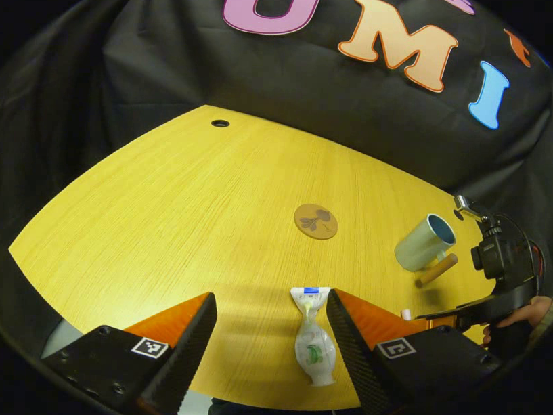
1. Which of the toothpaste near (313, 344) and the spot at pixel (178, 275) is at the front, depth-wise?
the toothpaste near (313, 344)
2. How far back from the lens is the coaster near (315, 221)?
40.2 cm
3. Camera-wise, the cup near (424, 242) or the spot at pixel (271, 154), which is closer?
the cup near (424, 242)
